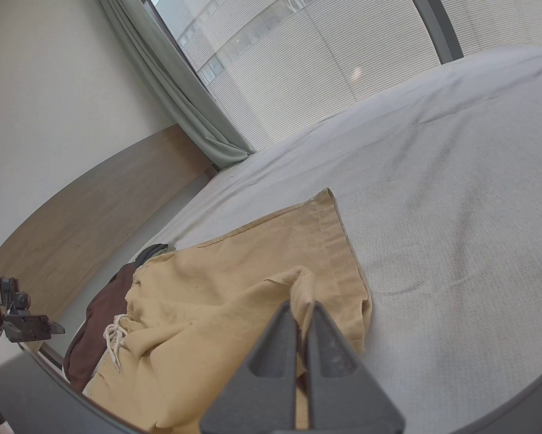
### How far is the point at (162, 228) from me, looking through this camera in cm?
95.2 cm

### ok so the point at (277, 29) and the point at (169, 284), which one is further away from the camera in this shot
The point at (277, 29)

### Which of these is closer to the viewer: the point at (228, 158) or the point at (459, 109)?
The point at (459, 109)

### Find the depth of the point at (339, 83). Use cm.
90.3 cm

